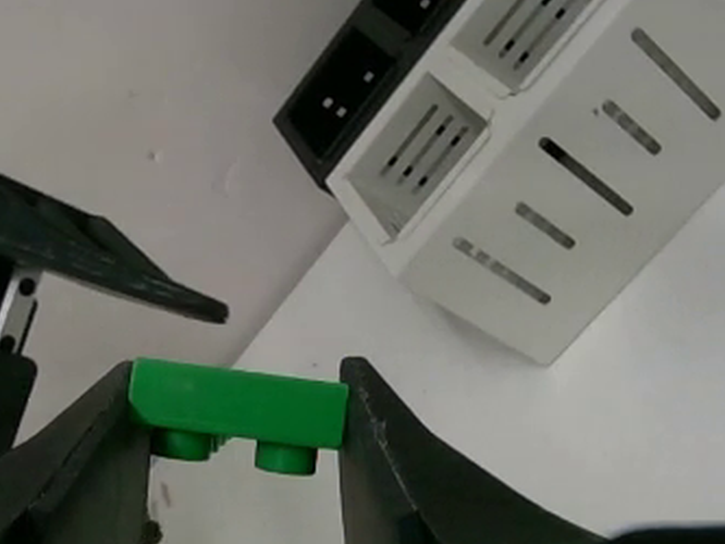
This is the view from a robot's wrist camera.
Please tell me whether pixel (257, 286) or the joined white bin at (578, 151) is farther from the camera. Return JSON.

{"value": "pixel (257, 286)"}

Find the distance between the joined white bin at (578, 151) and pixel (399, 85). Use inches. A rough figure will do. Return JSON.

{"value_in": 5}

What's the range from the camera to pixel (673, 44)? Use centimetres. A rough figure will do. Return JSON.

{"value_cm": 41}

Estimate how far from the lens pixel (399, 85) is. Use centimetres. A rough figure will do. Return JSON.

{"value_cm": 49}

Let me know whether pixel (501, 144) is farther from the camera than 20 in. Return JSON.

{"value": false}

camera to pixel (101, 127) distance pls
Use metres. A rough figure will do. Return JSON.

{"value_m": 0.61}

